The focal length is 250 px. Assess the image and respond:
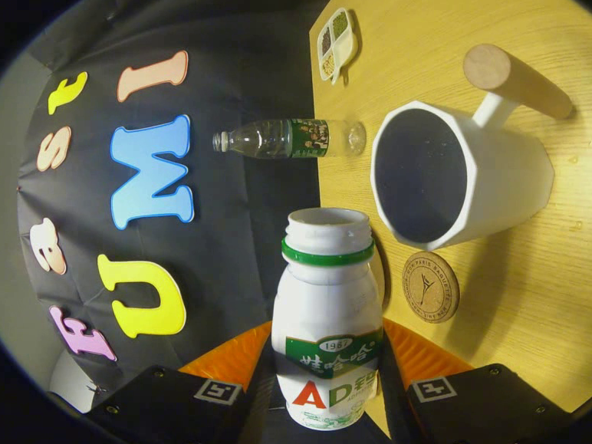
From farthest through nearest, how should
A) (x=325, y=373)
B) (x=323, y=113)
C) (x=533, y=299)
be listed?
(x=323, y=113), (x=533, y=299), (x=325, y=373)

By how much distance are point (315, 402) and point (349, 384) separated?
2.6 centimetres

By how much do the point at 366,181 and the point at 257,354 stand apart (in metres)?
0.34

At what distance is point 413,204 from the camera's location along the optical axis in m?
0.14

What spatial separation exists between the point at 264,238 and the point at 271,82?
1.799 ft

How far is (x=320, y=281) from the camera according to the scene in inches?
3.85

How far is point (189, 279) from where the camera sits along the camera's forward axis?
2.266 ft

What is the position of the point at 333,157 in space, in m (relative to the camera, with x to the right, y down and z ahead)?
(0.074, -0.150, 0.488)

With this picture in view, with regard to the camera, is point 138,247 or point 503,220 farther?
point 138,247

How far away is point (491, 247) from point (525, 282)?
0.163ft

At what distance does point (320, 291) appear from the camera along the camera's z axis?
0.321ft

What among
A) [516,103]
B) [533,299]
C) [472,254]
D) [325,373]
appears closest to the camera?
[516,103]

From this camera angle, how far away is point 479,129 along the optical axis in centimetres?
8.2

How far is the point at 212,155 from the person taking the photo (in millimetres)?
673

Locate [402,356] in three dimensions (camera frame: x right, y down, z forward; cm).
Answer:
(4.6, 7.0, 9.0)

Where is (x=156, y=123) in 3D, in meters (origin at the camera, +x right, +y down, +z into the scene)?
(-0.449, -0.344, 0.640)

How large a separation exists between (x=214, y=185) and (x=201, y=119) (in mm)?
240

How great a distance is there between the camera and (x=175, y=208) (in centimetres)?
67.5

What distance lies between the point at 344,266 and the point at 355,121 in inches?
13.01

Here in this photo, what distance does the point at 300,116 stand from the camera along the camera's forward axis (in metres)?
0.68

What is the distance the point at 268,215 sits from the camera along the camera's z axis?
2.305 feet

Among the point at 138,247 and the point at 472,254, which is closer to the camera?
the point at 472,254

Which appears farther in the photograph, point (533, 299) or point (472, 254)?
point (472, 254)
